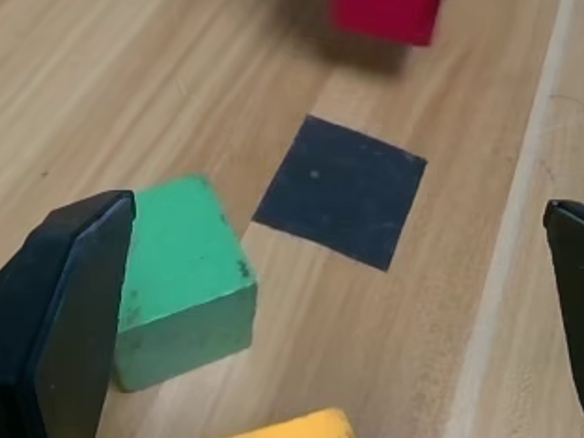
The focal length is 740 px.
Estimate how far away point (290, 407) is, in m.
0.211
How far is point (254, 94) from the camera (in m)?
0.289
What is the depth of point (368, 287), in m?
0.238
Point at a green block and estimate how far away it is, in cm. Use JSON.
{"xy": [187, 306], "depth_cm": 18.7}
